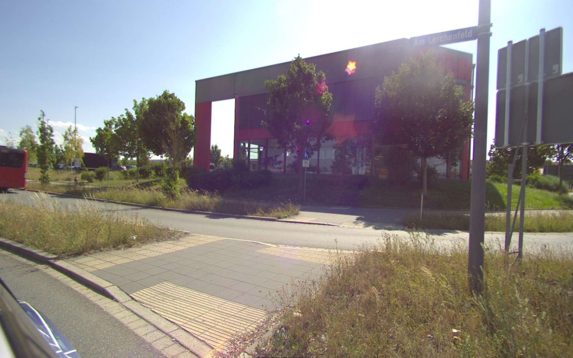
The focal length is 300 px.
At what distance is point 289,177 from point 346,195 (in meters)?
7.93

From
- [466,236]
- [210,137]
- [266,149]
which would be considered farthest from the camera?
[210,137]

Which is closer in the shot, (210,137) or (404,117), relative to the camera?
(404,117)

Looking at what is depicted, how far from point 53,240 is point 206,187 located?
16750 millimetres

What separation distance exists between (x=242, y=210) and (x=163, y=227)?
4.41 metres

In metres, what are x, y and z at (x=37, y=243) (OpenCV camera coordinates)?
(-4.76, 1.23, 5.79)

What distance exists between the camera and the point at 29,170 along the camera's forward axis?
19586 mm

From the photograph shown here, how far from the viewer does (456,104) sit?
49.5ft

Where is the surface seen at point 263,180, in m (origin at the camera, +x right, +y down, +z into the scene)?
(-1.46, 0.19, 23.18)

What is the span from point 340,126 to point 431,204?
11.6 meters

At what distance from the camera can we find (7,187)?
18.7 meters

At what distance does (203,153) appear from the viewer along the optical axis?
34604 millimetres

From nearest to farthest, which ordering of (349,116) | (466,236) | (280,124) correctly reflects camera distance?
1. (466,236)
2. (280,124)
3. (349,116)

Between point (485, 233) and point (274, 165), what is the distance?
2221 cm

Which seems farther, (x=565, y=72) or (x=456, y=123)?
(x=456, y=123)

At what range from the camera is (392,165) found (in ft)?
67.7

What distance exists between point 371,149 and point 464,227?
67.4 feet

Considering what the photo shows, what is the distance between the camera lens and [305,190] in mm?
21117

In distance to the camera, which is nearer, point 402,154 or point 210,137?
point 402,154

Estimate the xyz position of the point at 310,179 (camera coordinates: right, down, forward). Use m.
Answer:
(2.46, 0.15, 25.44)

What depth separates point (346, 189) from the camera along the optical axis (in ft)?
68.0

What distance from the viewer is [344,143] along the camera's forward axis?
104 ft

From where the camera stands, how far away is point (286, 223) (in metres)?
11.2
